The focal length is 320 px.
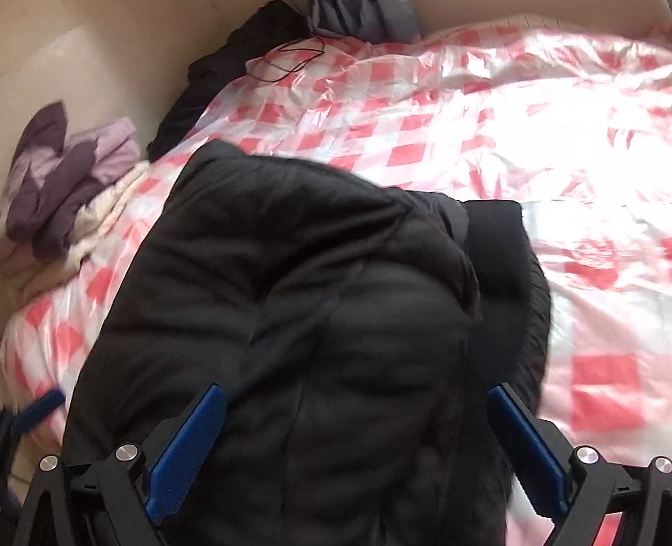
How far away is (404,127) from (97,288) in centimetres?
55.7

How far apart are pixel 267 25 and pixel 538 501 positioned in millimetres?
1302

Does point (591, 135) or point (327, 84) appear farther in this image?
point (327, 84)

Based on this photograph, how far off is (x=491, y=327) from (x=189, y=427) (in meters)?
0.15

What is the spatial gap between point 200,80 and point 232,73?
4.09 inches

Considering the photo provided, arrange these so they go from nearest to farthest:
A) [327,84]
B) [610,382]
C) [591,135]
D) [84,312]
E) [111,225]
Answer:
[610,382], [591,135], [84,312], [111,225], [327,84]

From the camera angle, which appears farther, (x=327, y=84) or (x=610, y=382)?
(x=327, y=84)

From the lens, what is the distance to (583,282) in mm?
203

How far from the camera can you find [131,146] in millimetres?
607

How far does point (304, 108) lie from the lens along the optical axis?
0.72 m

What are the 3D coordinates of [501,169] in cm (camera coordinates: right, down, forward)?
(18.3, -11.9, 31.4)

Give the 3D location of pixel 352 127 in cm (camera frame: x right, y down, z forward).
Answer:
(2.8, -26.7, 54.8)

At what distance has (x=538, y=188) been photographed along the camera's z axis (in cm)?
27.3

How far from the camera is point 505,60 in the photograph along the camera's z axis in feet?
1.60

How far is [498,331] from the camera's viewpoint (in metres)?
0.16

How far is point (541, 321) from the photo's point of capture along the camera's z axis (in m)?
0.16

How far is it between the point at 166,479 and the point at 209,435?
1.26 inches

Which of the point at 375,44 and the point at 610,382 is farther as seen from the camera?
the point at 375,44

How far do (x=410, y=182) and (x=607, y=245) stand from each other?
22.9cm

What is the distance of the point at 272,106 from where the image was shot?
0.77 meters

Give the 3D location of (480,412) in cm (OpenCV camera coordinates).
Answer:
(6.9, 6.6, 13.2)

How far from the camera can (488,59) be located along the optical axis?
1.670ft

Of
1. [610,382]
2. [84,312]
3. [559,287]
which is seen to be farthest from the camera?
[84,312]
